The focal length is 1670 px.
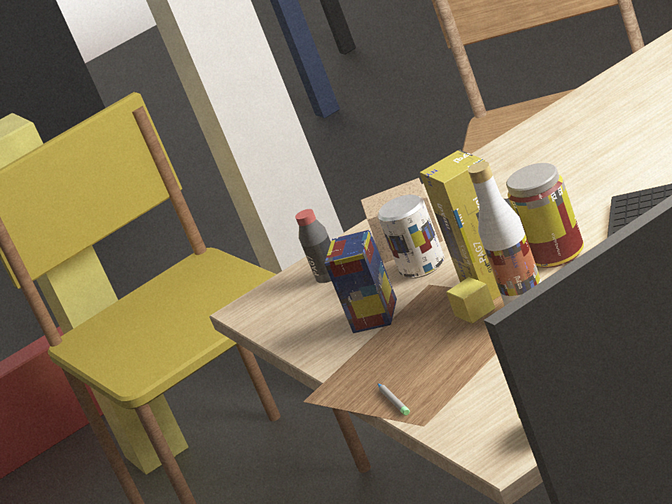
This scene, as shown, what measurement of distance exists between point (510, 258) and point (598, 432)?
0.479 m

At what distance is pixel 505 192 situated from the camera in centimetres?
270.0

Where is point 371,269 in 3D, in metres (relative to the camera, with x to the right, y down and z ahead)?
(0.051, 0.025, 2.421)

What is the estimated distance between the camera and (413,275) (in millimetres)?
2547

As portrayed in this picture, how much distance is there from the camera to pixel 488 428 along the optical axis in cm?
213.5

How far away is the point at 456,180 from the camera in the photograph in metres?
2.329

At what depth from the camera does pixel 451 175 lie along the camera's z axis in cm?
233.3

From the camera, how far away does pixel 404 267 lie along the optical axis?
2545mm

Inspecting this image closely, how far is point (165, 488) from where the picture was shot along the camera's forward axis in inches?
148.36

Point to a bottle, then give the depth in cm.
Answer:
(314,243), 261.2 cm

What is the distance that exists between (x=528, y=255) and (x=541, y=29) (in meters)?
3.183

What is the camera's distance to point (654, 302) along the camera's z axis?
1852mm

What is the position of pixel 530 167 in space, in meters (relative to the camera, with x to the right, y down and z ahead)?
(0.283, -0.123, 2.427)

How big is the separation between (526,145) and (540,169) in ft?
1.366

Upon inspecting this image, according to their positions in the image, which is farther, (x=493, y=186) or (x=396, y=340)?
(x=396, y=340)

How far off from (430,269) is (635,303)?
0.729 metres

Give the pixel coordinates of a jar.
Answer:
(545, 214)

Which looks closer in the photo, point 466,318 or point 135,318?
point 466,318

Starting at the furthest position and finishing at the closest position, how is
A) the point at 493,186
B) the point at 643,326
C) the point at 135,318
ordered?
the point at 135,318
the point at 493,186
the point at 643,326
